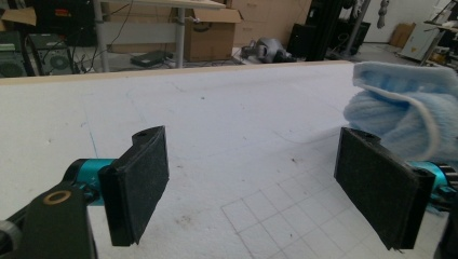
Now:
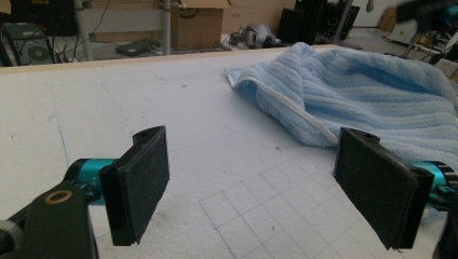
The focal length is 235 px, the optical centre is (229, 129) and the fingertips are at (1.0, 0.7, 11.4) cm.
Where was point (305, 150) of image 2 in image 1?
[320, 163]
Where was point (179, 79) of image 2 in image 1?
[198, 91]
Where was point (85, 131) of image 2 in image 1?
[114, 137]
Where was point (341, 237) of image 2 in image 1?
[357, 248]
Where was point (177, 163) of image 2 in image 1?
[199, 171]
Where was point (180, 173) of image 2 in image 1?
[203, 180]
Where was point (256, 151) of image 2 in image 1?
[273, 162]
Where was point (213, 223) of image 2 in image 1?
[234, 229]
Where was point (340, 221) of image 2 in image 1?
[355, 233]
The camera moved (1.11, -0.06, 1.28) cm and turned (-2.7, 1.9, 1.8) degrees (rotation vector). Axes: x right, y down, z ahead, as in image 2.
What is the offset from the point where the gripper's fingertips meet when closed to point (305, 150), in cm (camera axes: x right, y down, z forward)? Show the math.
Match in image 1: (320, 163)
Lens distortion: small
Without the rotation = (320, 163) rotated by (2.7, -1.9, -1.8) degrees = (312, 149)
Disparity in x = 312 - 305 = 7 px, too small to triangulate
Estimated depth ≈ 23.7 cm
Right of the camera = (x - centre x) × depth / focal length = (305 - 229) × 23.7 / 235 = 7.7 cm
Down from the camera = (y - centre y) × depth / focal length = (150 - 129) × 23.7 / 235 = 2.1 cm
Offset = (right, down, depth) - fingertips = (7.7, 2.1, 23.7) - (1.0, 0.7, 11.4) = (6.7, 1.4, 12.3) cm
Is that point where the fingertips would close? no
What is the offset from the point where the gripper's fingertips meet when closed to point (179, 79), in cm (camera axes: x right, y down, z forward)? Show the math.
Match in image 1: (198, 91)
Lens distortion: small
Without the rotation = (198, 91) rotated by (2.7, -1.9, -1.8) degrees = (188, 80)
Disparity in x = 188 - 179 = 9 px, too small to triangulate
Estimated depth ≈ 33.1 cm
Right of the camera = (x - centre x) × depth / focal length = (179 - 229) × 33.1 / 235 = -7.0 cm
Down from the camera = (y - centre y) × depth / focal length = (79 - 129) × 33.1 / 235 = -7.0 cm
Offset = (right, down, depth) - fingertips = (-7.0, -7.0, 33.1) - (1.0, 0.7, 11.4) = (-8.0, -7.7, 21.7) cm
Is that point where the fingertips would close? no
